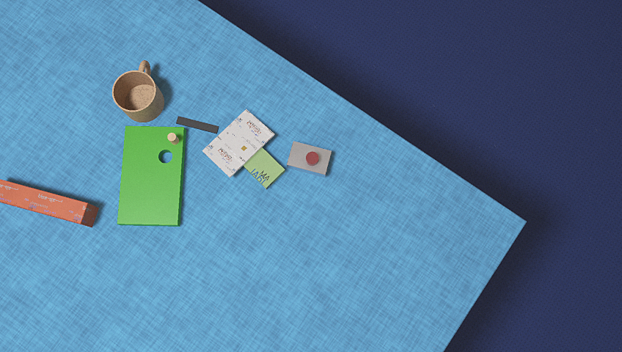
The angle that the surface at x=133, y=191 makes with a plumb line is 90°.
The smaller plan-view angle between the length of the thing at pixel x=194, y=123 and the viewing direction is 77°.
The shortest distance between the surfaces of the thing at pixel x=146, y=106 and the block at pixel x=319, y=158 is 24 centimetres.
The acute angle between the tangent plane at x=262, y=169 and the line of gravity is 90°.
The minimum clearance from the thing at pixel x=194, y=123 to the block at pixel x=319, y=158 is 14 centimetres.
